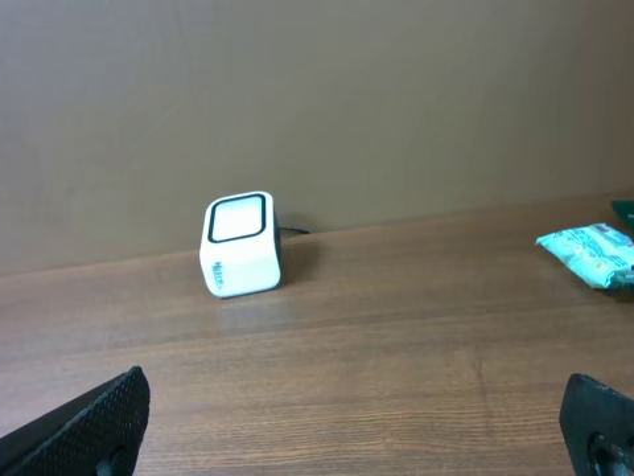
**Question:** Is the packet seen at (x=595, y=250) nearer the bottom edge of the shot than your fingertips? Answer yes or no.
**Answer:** no

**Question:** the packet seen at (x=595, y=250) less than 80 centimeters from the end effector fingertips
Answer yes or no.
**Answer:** yes

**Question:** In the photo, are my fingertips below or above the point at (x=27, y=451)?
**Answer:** above

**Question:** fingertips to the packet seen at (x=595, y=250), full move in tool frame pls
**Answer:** right: 23.3 centimeters, then down: 11.5 centimeters, then forward: 30.5 centimeters

